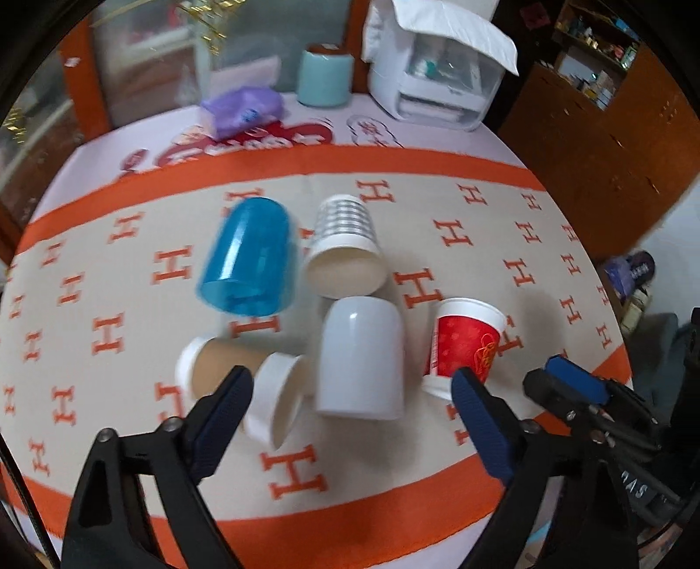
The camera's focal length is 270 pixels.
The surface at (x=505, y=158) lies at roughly 48.9 cm from the camera.
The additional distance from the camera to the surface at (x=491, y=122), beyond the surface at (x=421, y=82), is 125.9 cm.
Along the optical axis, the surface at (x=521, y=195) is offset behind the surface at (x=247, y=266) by 23.0 cm.
